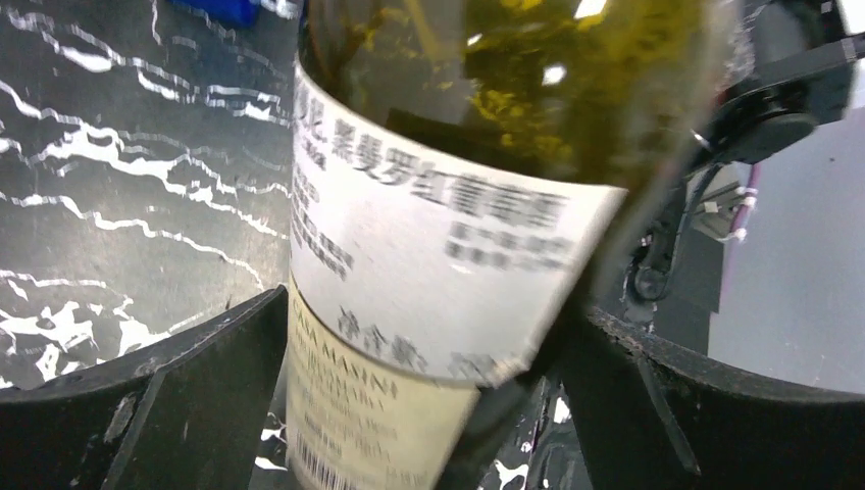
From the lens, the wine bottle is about 53 mm away.
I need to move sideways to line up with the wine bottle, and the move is 11 mm to the right.
